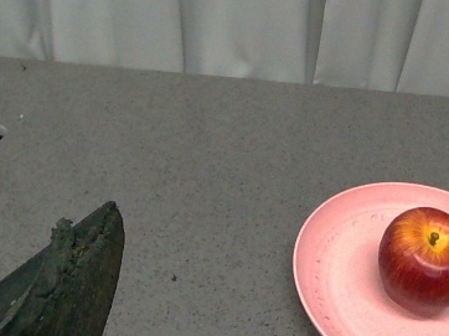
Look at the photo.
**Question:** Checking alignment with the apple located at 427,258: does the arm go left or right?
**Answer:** Right.

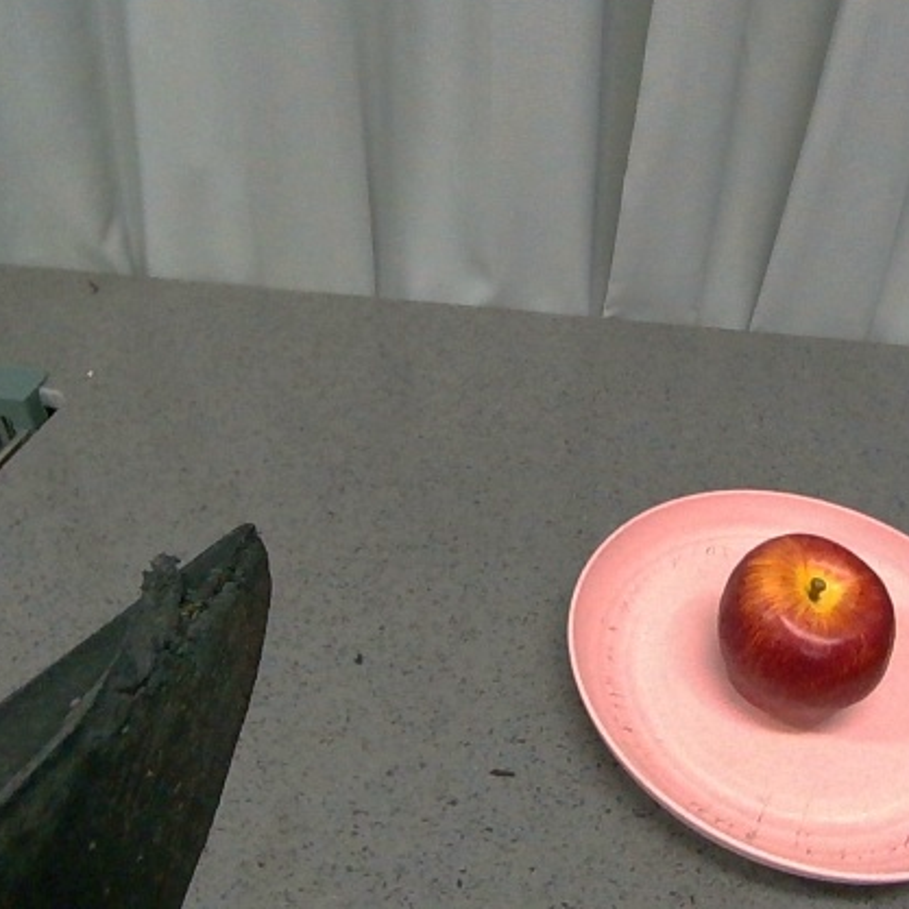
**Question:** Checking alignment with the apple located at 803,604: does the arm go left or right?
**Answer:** Right.

